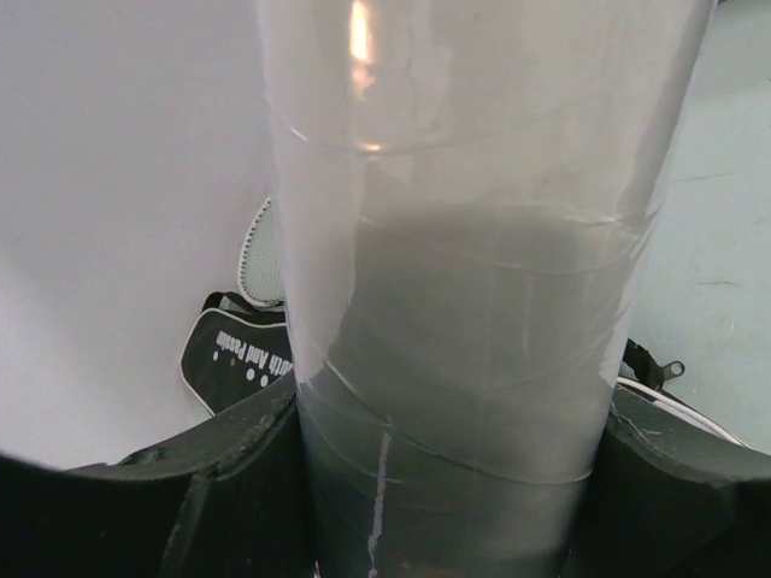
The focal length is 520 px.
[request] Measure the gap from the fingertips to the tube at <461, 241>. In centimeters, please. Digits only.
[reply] 9
